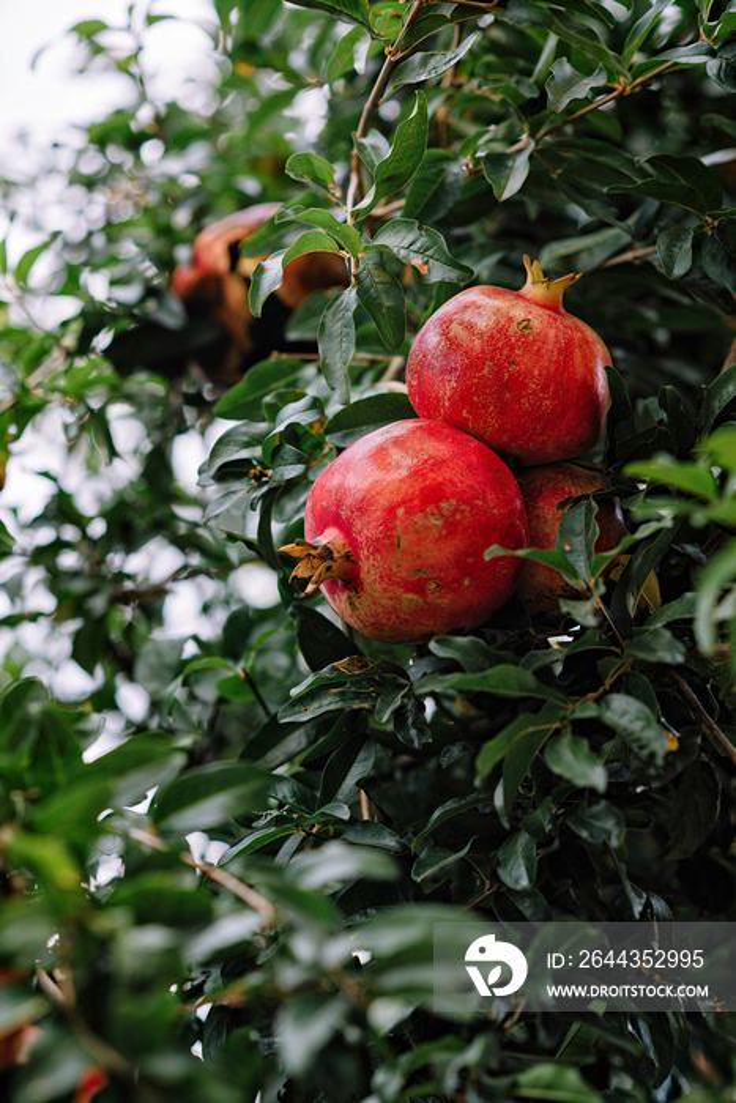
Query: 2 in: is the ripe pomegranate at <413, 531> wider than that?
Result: yes
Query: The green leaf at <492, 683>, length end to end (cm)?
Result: 5.5 cm
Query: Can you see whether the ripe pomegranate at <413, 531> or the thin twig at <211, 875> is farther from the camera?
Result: the ripe pomegranate
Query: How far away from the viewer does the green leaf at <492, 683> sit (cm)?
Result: 44.5 cm
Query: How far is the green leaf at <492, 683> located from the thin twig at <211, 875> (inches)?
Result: 4.9 in
